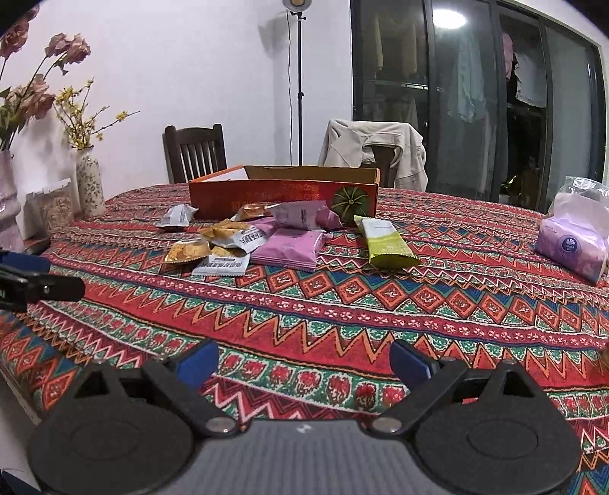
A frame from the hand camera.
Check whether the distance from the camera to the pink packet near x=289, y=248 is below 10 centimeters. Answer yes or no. no
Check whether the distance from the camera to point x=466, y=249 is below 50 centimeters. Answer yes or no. yes
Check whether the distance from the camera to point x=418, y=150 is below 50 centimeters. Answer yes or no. no
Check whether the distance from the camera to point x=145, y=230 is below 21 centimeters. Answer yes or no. no
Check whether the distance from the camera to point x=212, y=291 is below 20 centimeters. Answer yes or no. no
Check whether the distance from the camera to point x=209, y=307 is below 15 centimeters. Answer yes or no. no
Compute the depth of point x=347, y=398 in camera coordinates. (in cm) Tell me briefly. From the viewpoint of this photo, point x=347, y=398 is 15.3 centimeters away.
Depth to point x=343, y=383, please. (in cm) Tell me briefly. The distance from the camera to point x=343, y=383 is 16.3 centimeters.
